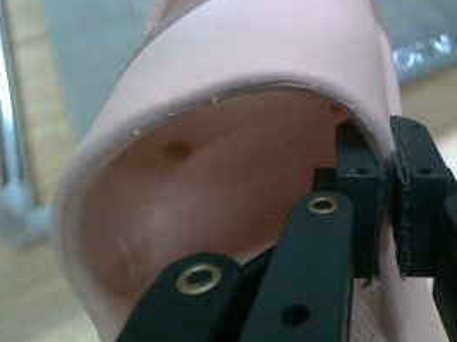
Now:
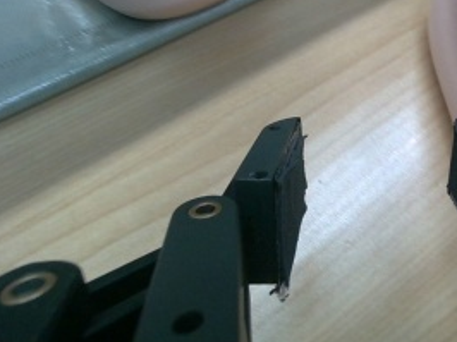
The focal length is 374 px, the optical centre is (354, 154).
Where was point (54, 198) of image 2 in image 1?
hidden
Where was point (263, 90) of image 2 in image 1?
hidden
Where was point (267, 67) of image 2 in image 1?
hidden
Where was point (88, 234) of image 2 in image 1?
hidden
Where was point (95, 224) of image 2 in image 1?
hidden
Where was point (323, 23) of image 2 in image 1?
[447, 122]
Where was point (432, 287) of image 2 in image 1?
out of view
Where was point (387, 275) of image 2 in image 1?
out of view
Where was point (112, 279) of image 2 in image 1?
on the gripper
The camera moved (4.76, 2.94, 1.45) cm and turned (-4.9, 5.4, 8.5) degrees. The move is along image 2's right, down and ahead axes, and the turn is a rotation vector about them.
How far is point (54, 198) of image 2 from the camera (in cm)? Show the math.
Same point in image 1: hidden, so can't triangulate
Depth ≈ 15.1 cm
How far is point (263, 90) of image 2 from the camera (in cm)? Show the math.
Same point in image 1: hidden, so can't triangulate
Depth ≈ 18.6 cm
